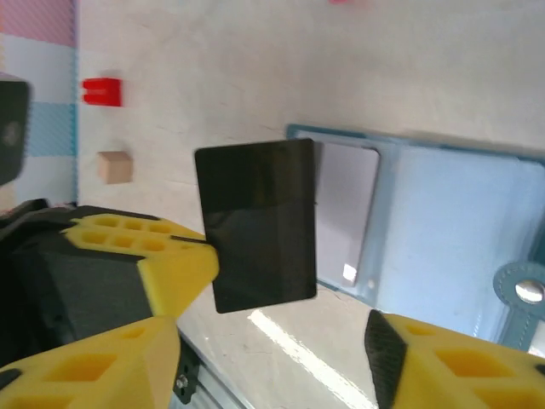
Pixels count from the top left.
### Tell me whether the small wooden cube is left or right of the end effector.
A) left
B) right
A) left

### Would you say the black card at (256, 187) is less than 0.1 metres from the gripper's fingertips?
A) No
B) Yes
B) Yes

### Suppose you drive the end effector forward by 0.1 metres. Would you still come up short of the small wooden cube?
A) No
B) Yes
B) Yes

